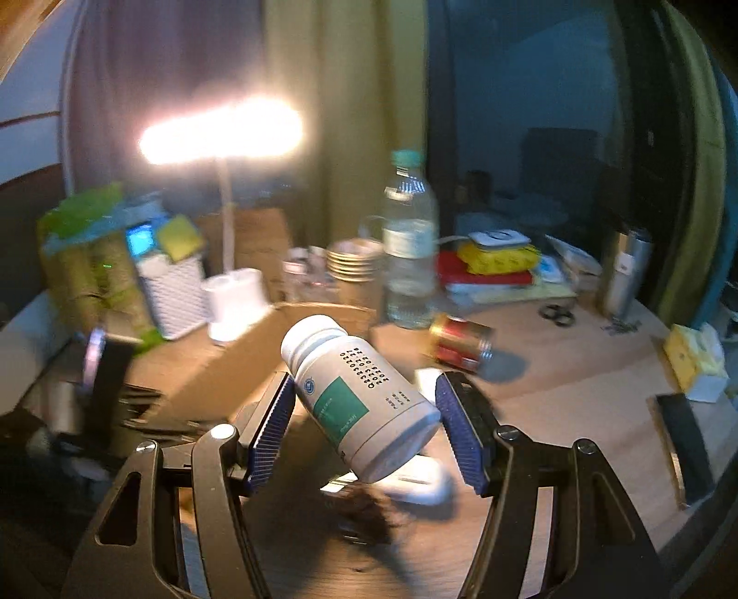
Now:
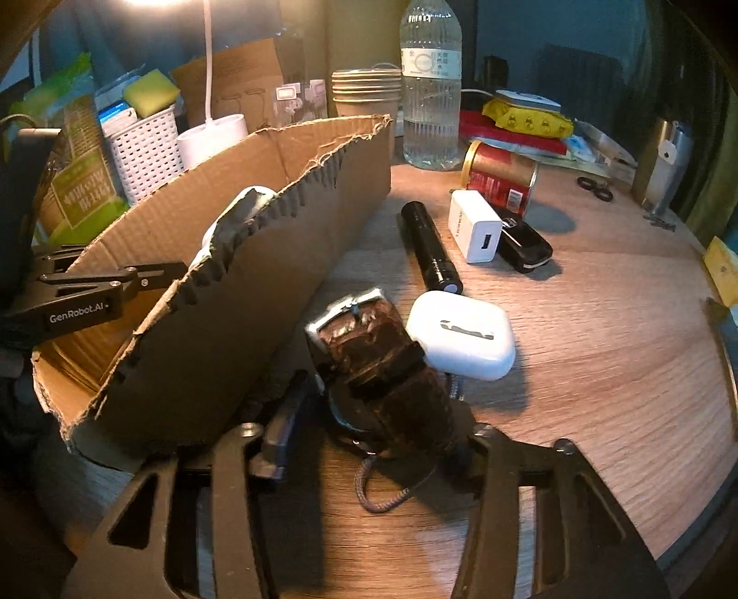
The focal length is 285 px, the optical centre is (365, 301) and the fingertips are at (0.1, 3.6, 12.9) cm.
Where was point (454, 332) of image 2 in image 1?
[404, 481]
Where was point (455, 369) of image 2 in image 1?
[406, 499]
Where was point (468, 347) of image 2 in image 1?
[414, 488]
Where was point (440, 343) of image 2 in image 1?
[395, 485]
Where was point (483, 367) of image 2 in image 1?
[424, 499]
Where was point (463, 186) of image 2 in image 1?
[429, 354]
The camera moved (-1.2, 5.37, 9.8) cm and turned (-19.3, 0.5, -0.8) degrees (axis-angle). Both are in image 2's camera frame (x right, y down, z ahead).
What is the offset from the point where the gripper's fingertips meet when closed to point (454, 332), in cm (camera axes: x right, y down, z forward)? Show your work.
Same point in image 1: (404, 481)
Lens distortion: large, but it mostly cancels out here
Without the rotation = (404, 481) rotated by (19.3, -0.5, 0.8) degrees = (395, 367)
Disparity in x = 395 − 454 = -59 px
Pixels from centre = 395 − 365 = 30 px
Depth = (focal length × move right − pixels from centre × move ahead) / disparity = (285 × (-1.2) − 30 × 9.8) / (-59) = (-342 − 294) / (-59) = -636 / (-59) = 10.8 cm
Right of the camera = (x − centre x) × depth / focal length = (454 − 365) × 10.8 / 285 = 3.4 cm
Down from the camera = (y − centre y) × depth / focal length = (332 − 301) × 10.8 / 285 = 1.2 cm
From the fingertips = (right, down, depth) − fingertips = (3.4, 1.2, 10.8) − (0.1, 3.6, 12.9) = (3.3, -2.4, -2.1) cm
Between the fingers? no
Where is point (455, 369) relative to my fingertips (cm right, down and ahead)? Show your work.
Same point in image 1: (406, 499)
Lens distortion: too large to triangulate
Depth by eye ≈ 11.6 cm
Right of the camera ≈ 3.9 cm
Down from the camera ≈ 2.9 cm
From the fingertips = (right, down, depth) − fingertips = (3.9, 2.9, 11.6) − (0.1, 3.6, 12.9) = (3.8, -0.7, -1.3) cm
Between the fingers? maybe
